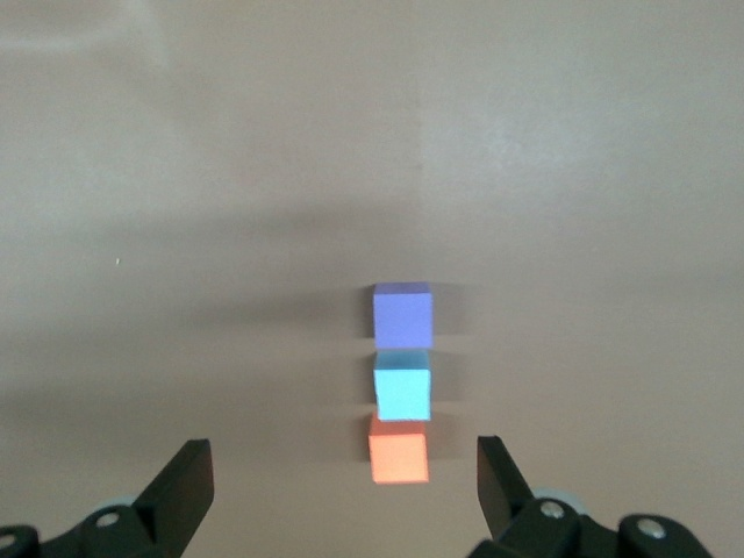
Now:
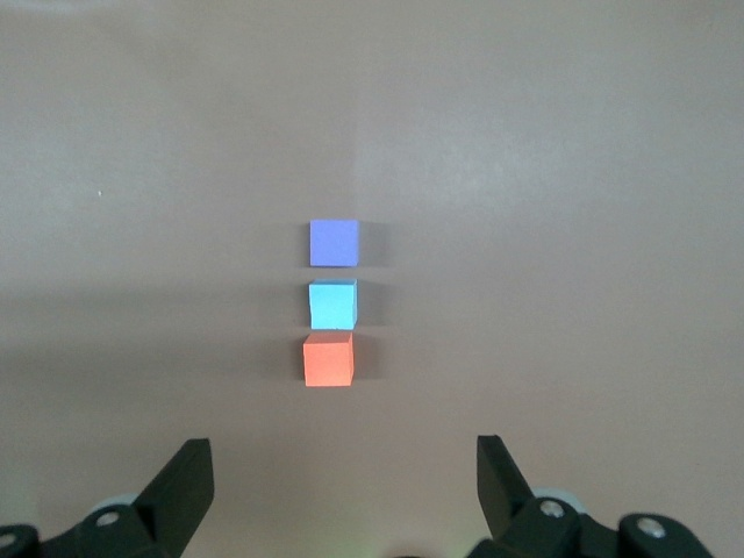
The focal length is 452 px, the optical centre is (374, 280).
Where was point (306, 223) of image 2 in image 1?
[367, 288]
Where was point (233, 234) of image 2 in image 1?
[276, 302]
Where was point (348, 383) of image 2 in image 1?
[422, 477]
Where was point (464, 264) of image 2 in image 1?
[557, 329]
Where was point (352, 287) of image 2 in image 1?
[426, 373]
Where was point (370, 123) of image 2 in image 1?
[440, 164]
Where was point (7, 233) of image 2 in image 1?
[17, 308]
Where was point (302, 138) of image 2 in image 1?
[356, 186]
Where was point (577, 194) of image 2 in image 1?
[702, 241]
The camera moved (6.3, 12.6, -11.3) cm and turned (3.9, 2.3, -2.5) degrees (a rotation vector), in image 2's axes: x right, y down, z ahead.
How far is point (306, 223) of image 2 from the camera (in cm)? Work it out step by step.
Match in image 1: (367, 288)
Lens distortion: small
Corrected for the turn = (367, 288) rotated by (-3.9, -2.3, 2.5) degrees = (348, 318)
Parallax in y = 318 − 223 = 95 px
Pixels from centre = 318 − 280 = 38 px
Depth = (focal length × move down − pixels from centre × move ahead) ÷ parallax = (452 × 12.6 − 38 × (-11.3)) ÷ 95 = (5695.2 − (-429.4)) ÷ 95 = 6124.6 ÷ 95 = 64.5 cm
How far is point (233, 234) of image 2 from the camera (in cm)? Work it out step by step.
Match in image 1: (276, 302)
Lens distortion: small
Corrected for the turn = (276, 302) rotated by (-3.9, -2.3, 2.5) degrees = (255, 329)
Parallax in y = 329 − 234 = 95 px
Pixels from centre = 329 − 280 = 49 px
Depth = (focal length × move down − pixels from centre × move ahead) ÷ parallax = (452 × 12.6 − 49 × (-11.3)) ÷ 95 = (5695.2 − (-553.7)) ÷ 95 = 6248.9 ÷ 95 = 65.8 cm
